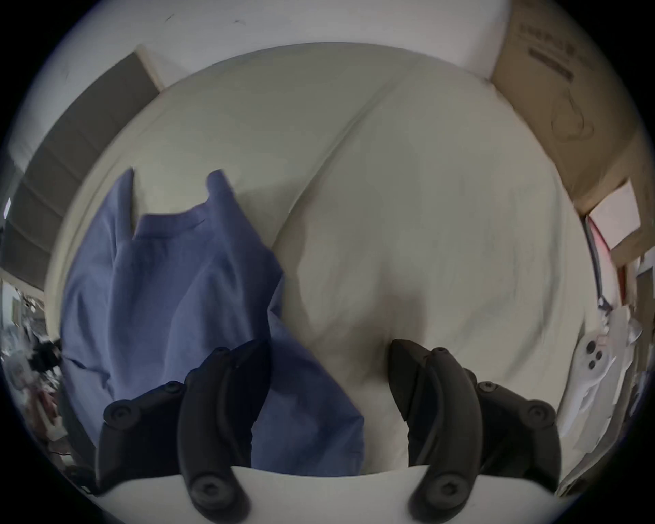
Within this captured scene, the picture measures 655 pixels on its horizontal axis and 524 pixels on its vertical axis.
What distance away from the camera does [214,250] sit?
10.0cm

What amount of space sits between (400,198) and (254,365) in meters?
0.121

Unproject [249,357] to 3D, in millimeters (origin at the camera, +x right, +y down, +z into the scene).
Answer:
(-36, 44, 78)

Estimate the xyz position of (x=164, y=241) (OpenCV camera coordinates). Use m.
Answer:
(-0.112, -0.014, 0.103)

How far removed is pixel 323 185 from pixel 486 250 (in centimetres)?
11.0

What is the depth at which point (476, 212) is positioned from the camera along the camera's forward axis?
10.3 cm

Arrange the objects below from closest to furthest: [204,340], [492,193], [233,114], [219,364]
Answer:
[219,364]
[204,340]
[492,193]
[233,114]

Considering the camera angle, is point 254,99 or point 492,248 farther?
point 254,99

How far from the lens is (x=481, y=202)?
106mm

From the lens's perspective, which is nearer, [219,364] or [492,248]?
[219,364]

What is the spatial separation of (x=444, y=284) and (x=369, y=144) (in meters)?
0.106

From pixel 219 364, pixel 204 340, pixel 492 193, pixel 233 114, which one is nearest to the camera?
pixel 219 364

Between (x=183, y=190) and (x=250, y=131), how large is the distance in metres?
0.075

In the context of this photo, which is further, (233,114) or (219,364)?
(233,114)

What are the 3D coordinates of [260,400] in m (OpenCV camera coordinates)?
(-0.035, 0.073, 0.082)

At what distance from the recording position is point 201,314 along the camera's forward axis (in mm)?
89

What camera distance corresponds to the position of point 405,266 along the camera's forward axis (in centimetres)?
9.3

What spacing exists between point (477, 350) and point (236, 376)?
0.120m

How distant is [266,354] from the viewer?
92 millimetres

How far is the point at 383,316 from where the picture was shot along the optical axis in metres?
0.086

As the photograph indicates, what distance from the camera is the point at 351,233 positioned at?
0.100 metres

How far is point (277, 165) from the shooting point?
117 mm
